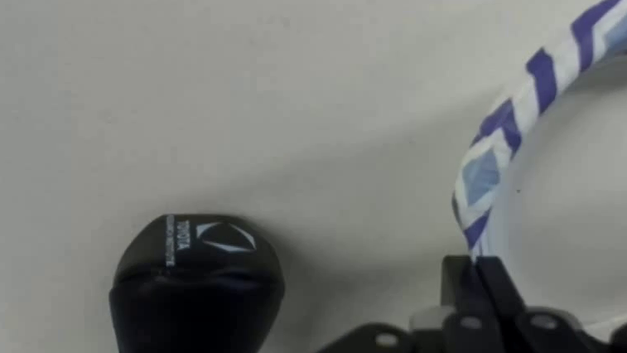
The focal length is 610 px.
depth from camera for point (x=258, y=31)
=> 0.200 metres
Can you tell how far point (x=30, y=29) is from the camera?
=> 0.205 metres
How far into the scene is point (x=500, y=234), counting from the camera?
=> 0.221 metres
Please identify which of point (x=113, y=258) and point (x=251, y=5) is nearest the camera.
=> Point (x=251, y=5)
